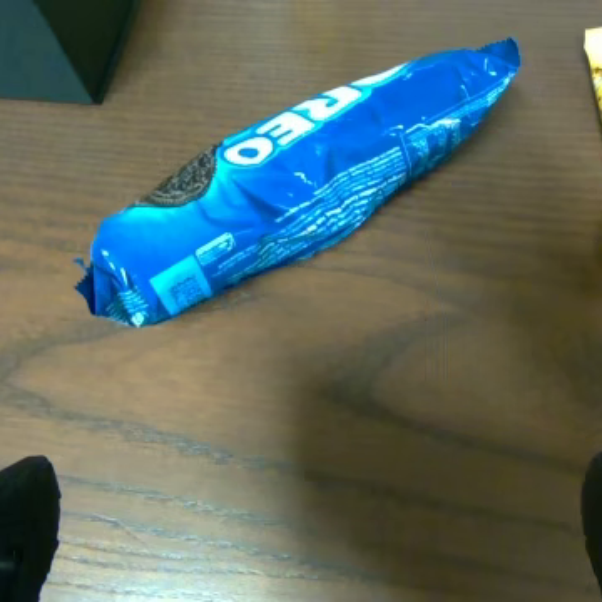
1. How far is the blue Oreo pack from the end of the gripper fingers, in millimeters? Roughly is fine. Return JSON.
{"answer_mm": 121}
